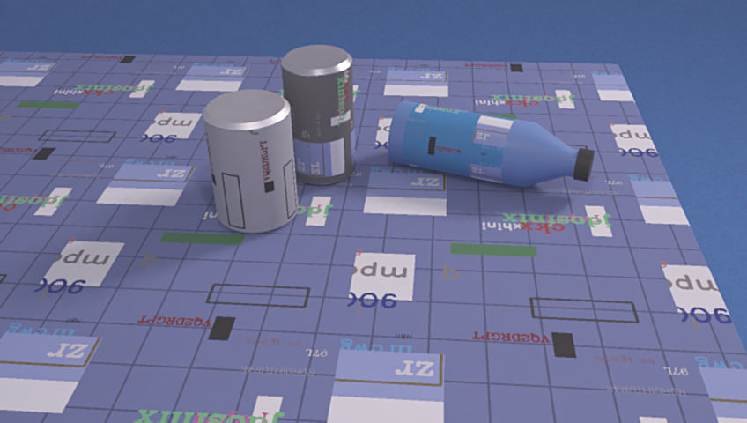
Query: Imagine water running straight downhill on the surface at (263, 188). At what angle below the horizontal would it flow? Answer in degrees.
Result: Around 90 degrees
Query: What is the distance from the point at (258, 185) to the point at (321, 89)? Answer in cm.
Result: Around 10.8 cm
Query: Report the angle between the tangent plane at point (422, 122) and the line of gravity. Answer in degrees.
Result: Around 53 degrees
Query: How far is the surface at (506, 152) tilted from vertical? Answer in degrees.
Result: Around 28 degrees
